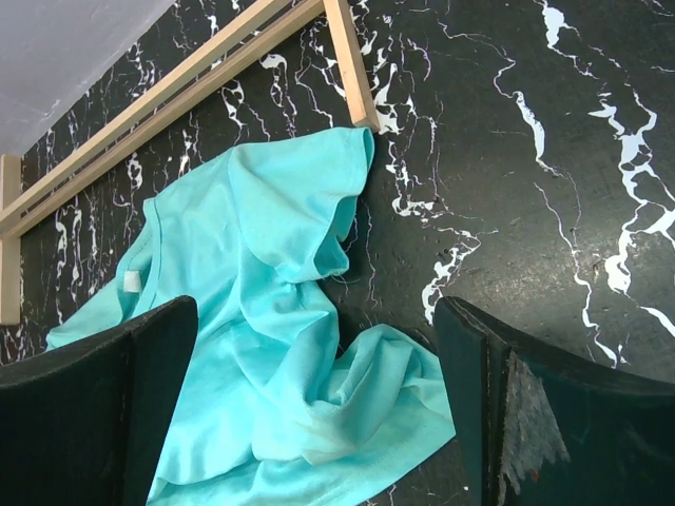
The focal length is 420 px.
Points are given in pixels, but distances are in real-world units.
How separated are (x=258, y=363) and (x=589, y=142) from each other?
262 mm

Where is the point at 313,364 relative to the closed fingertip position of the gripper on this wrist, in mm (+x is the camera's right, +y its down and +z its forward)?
(-6, 45, 91)

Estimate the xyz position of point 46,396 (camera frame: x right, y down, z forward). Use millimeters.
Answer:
(-49, 24, 69)

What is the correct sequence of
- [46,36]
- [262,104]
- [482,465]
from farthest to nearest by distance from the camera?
[46,36], [262,104], [482,465]

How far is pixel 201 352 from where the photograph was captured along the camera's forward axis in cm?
36.5

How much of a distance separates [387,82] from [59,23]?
44.6 centimetres

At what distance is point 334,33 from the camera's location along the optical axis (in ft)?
1.063

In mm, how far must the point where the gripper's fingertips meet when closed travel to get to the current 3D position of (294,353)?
112

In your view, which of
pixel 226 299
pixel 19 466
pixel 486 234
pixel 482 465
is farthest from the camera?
pixel 226 299

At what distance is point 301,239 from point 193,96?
9.05 inches

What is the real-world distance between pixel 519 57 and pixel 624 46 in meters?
0.058

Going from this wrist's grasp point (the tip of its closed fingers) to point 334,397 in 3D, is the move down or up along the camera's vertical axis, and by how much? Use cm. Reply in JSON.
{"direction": "down", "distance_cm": 5.7}

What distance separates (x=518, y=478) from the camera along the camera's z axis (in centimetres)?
8.7

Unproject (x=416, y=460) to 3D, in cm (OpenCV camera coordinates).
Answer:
(5.0, 13.1, 26.7)

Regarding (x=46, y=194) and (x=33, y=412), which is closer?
(x=33, y=412)

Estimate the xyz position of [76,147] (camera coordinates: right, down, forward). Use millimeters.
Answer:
(-363, -152, 569)

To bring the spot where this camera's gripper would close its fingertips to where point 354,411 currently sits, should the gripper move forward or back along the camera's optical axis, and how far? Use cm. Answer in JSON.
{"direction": "forward", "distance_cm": 7.0}

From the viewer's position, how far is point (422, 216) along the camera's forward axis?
0.291 m

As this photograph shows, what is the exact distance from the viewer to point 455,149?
28.5 centimetres

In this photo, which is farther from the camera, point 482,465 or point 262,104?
point 262,104

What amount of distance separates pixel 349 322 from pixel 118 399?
225 mm

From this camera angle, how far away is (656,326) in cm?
21.5

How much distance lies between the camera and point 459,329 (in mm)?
122

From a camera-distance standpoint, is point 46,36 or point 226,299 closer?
point 226,299

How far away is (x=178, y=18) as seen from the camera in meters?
0.482

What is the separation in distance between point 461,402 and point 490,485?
0.025m

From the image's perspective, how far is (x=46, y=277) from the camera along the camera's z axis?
1.848ft
